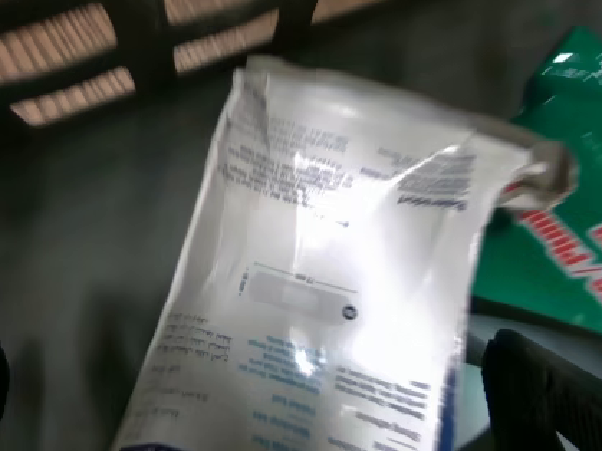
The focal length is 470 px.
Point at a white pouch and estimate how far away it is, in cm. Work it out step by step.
Location: (359, 177)
Endpoints: (184, 245), (458, 334)
Apparent size = √((458 - 184)² + (334 - 245)²) = 288 px
True size ≈ 6.2 cm
Distance from the camera = focal length · true size / apparent size = 470 · 6.2 / 288 = 10.1 cm
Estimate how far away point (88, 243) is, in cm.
12.3
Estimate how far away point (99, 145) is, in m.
0.125
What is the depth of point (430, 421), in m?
0.094
